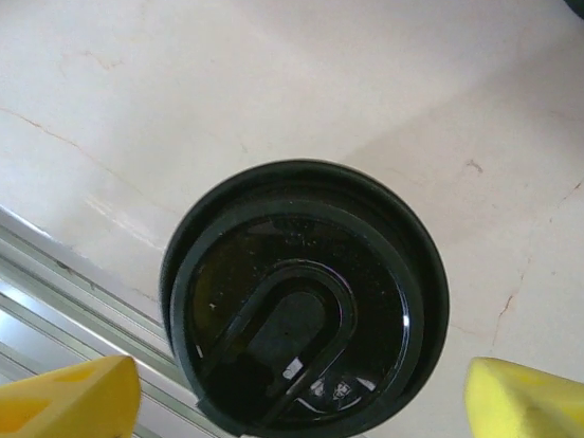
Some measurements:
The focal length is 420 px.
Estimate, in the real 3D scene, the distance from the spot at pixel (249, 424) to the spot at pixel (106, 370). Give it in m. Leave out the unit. 0.056
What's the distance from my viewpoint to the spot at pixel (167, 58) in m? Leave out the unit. 0.229
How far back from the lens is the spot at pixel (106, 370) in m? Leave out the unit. 0.082
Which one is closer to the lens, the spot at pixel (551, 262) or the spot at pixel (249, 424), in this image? spot at pixel (249, 424)
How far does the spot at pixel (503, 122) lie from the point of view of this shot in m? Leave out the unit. 0.223
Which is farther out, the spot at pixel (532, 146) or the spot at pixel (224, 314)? spot at pixel (532, 146)
